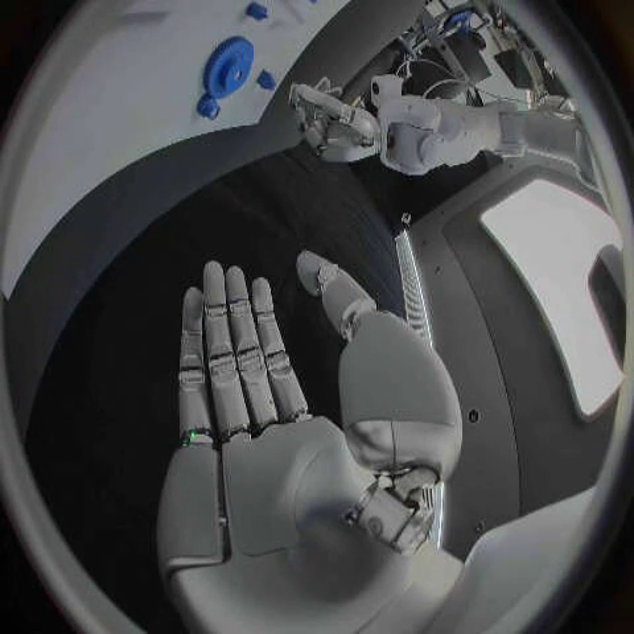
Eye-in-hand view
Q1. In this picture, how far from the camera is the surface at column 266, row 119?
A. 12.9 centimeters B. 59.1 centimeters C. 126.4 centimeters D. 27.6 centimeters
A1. D

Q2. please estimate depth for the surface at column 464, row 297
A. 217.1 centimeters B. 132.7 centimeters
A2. B

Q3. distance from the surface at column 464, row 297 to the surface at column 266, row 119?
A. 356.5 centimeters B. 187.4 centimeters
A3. B

